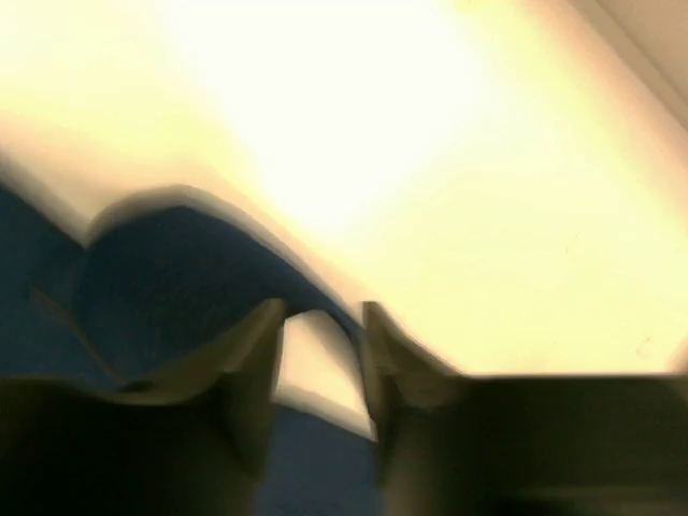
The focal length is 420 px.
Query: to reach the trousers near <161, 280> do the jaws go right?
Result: no
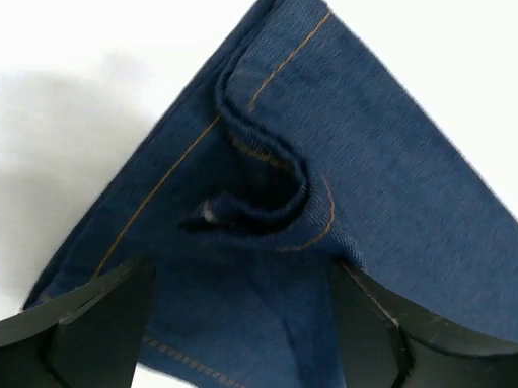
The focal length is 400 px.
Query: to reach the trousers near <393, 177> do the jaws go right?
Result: yes
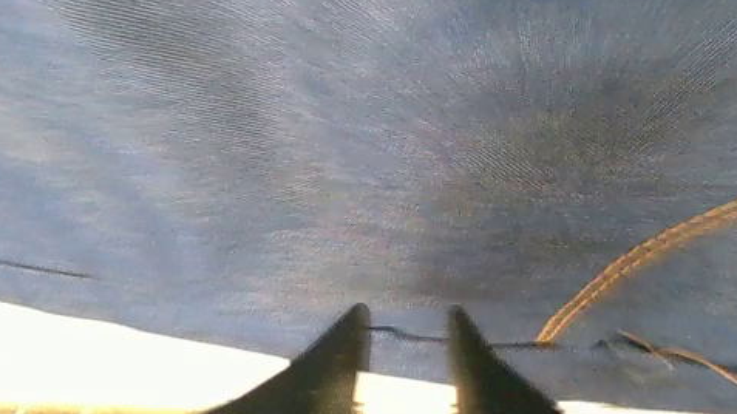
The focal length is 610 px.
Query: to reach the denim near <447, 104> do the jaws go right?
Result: yes
